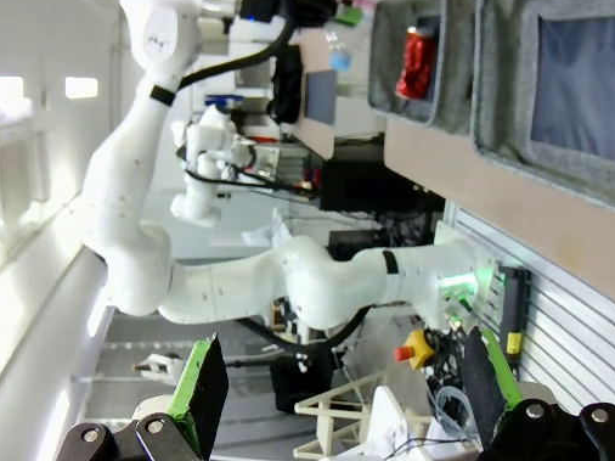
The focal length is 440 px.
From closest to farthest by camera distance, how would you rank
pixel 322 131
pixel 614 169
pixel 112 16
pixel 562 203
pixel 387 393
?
pixel 614 169
pixel 562 203
pixel 387 393
pixel 322 131
pixel 112 16

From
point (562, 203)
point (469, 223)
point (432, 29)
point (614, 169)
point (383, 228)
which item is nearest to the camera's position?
point (614, 169)

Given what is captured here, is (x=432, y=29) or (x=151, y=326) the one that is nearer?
(x=432, y=29)

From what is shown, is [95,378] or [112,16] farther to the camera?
[112,16]

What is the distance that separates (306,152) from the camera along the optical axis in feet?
7.537

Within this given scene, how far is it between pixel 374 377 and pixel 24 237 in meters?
2.553

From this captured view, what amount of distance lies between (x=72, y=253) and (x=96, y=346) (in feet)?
3.350

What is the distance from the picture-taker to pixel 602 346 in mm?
550

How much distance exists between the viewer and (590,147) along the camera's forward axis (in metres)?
0.418

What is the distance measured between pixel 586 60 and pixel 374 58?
485 mm

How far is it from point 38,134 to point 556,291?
3.343 m

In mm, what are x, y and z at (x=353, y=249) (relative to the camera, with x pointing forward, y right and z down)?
(2922, 298, 127)

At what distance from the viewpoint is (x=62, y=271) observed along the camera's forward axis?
3.324 m

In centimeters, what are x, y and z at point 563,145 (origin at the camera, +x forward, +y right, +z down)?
(45.9, 29.9, -9.9)

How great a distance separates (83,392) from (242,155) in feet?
9.160

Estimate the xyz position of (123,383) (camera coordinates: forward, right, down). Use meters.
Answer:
(3.675, -1.669, 1.390)

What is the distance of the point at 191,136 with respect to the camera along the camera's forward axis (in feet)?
5.308

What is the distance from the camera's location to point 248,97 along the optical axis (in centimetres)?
621.8

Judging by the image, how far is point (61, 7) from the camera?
3077mm

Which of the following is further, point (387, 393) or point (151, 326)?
point (151, 326)

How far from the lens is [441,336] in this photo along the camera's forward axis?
37.92 inches

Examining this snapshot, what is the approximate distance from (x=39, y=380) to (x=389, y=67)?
3.096m

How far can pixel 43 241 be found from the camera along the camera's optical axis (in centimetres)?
294.7
